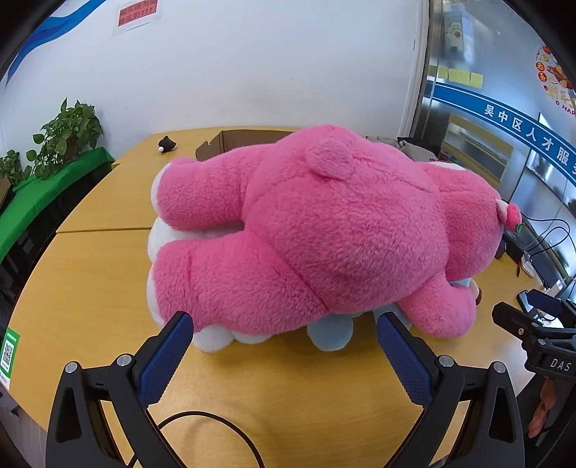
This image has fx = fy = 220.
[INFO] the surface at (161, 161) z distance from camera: 58.1 cm
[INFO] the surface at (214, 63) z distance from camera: 69.1 cm
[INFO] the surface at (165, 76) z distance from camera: 68.3 cm
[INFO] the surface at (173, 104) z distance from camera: 79.4 cm
